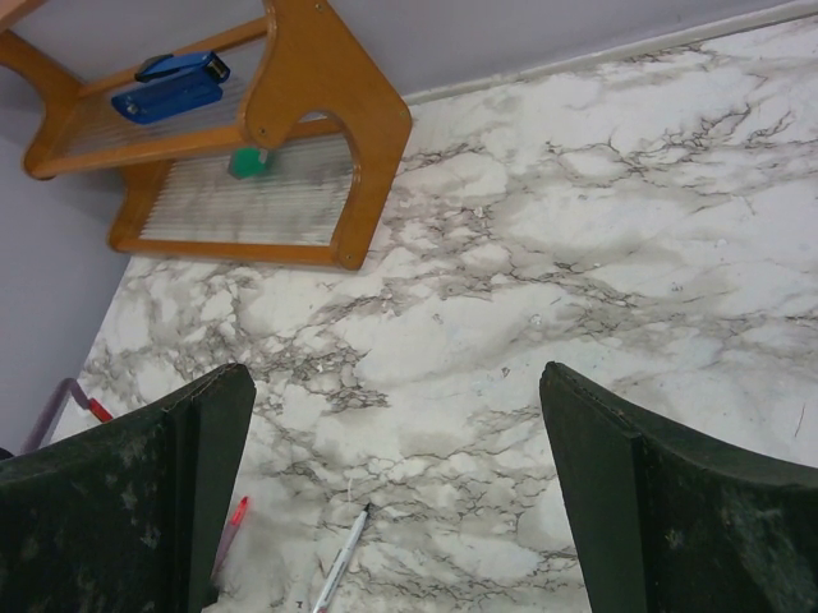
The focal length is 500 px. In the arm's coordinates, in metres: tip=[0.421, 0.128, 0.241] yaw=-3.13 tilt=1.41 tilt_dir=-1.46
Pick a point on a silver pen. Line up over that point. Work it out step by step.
Silver pen: pixel (341, 561)
Spot straight below the gripper: (583, 487)
Gap right in the picture ~ -0.185 m
Gap up in the picture ~ -0.038 m
Picture right, in the arm's axes = (cos(yaw), sin(yaw)) = (cos(-3.13), sin(-3.13)) = (-1.000, -0.012)
Picture up, in the arm's axes = (-sin(yaw), cos(yaw)) = (0.012, -1.000)
Move = gap right * picture right + gap up * picture up = -0.185 * (-1.000, -0.012) + (-0.038) * (0.012, -1.000) = (0.185, 0.040) m
Goal = tip + move = (0.421, 0.128) + (0.185, 0.040) = (0.606, 0.168) m
Distance to move = sqrt(0.185**2 + 0.040**2) = 0.189 m
Lined up already (within 0.02 m)? 0.189 >= 0.02, so no
